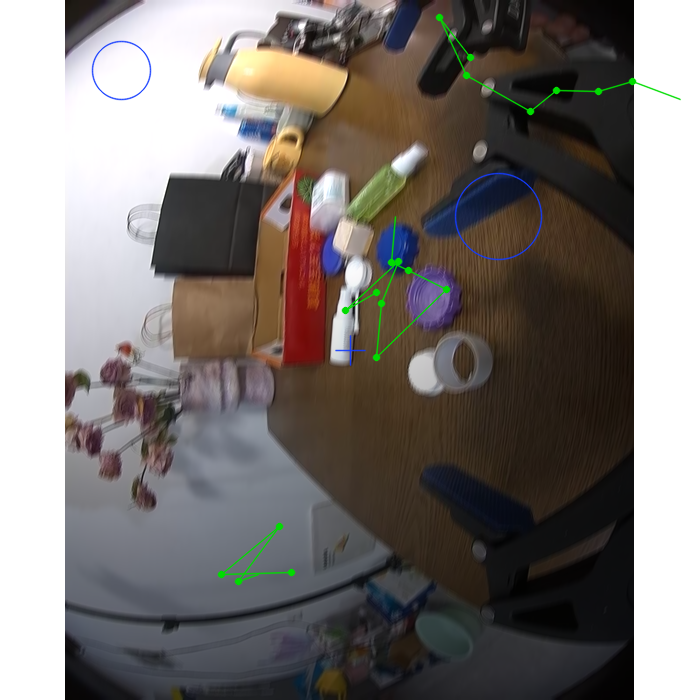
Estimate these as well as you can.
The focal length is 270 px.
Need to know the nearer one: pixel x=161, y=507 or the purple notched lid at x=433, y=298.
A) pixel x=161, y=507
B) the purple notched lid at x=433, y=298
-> B
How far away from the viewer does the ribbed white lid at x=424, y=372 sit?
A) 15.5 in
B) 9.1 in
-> B
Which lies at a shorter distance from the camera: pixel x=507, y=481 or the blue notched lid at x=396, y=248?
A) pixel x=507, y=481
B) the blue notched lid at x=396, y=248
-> A
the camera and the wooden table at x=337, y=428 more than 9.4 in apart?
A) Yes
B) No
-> A
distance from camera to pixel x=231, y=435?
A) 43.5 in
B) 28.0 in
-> B
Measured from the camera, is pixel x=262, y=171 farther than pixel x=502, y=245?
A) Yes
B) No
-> A
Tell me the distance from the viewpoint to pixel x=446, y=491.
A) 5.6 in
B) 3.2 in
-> B
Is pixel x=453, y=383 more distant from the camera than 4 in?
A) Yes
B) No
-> A
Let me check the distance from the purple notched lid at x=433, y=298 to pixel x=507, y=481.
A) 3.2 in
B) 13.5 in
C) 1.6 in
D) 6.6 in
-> D
